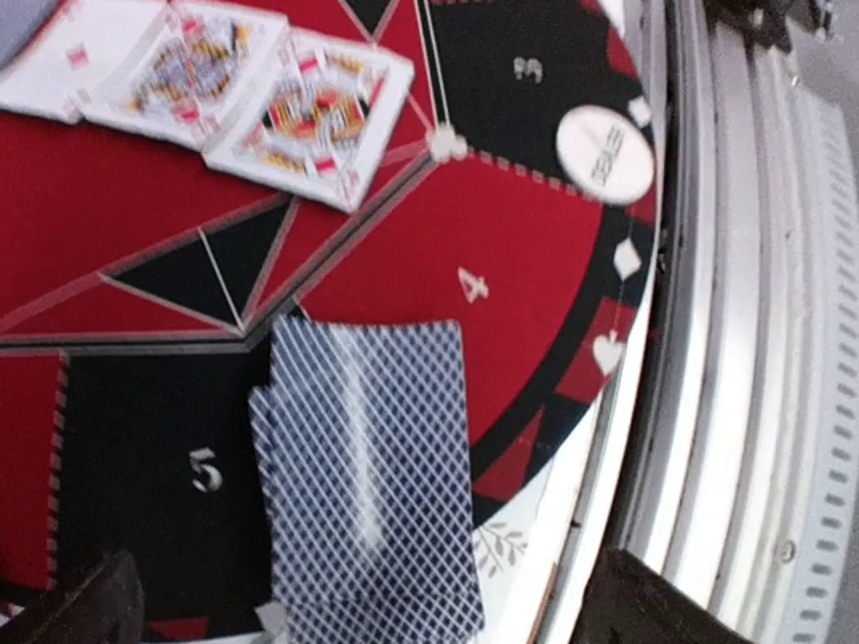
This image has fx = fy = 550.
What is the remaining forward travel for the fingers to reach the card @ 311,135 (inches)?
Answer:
6.2 in
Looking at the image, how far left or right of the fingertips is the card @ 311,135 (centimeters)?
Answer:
left 2.1 cm
